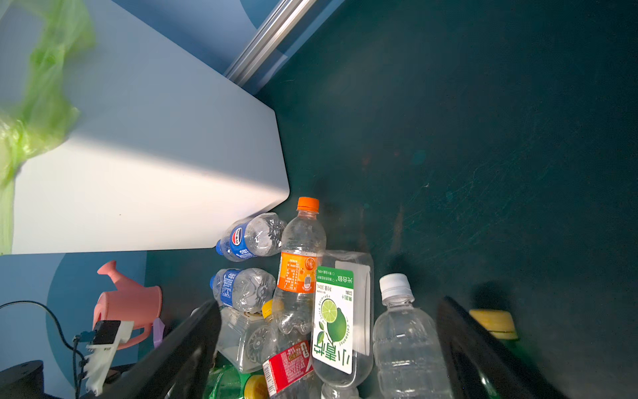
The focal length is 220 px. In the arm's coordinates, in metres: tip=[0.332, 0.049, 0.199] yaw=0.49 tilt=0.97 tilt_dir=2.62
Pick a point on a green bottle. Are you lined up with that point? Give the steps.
Green bottle: pixel (497, 322)
Going straight down, the gripper lands at: (426, 280)
Gap right in the picture ≈ 0.054 m
Gap up in the picture ≈ -0.026 m
Picture right, in the arm's axes = (cos(yaw), sin(yaw)) = (cos(0.49), sin(0.49)) = (0.882, 0.471)
Picture up, in the arm's axes = (-sin(yaw), cos(yaw)) = (-0.471, 0.882)
Move = gap right * picture right + gap up * picture up = 0.054 * (0.882, 0.471) + (-0.026) * (-0.471, 0.882) = (0.060, 0.003) m
New position = tip + move = (0.332, 0.049) + (0.060, 0.003) = (0.392, 0.052) m
Distance to move = sqrt(0.060^2 + 0.003^2) = 0.060 m
Lined up (within 0.02 m)? 0.060 >= 0.02, so no
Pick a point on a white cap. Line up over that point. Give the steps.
White cap: pixel (393, 283)
Going straight down, the gripper lands at: (426, 280)
Gap right in the picture ≈ -0.025 m
Gap up in the picture ≈ -0.002 m
Picture right, in the arm's axes = (cos(yaw), sin(yaw)) = (cos(0.49), sin(0.49)) = (0.882, 0.471)
Picture up, in the arm's axes = (-sin(yaw), cos(yaw)) = (-0.471, 0.882)
Move = gap right * picture right + gap up * picture up = -0.025 * (0.882, 0.471) + (-0.002) * (-0.471, 0.882) = (-0.021, -0.014) m
New position = tip + move = (0.332, 0.049) + (-0.021, -0.014) = (0.311, 0.035) m
Distance to move = sqrt((-0.021)^2 + (-0.014)^2) = 0.025 m
Lined up before moving (within 0.02 m)? 0.025 >= 0.02, so no
